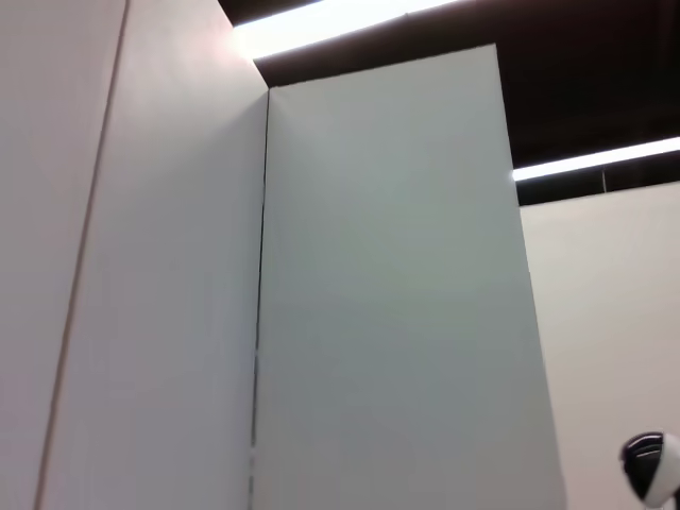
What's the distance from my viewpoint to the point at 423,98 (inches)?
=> 42.1 in
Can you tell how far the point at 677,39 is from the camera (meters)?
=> 3.120 m
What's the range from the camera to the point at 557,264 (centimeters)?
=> 282.8 cm
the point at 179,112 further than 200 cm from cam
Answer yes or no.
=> No
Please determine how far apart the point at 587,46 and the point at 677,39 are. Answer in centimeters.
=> 41.0 cm
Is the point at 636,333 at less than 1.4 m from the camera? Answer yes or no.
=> No
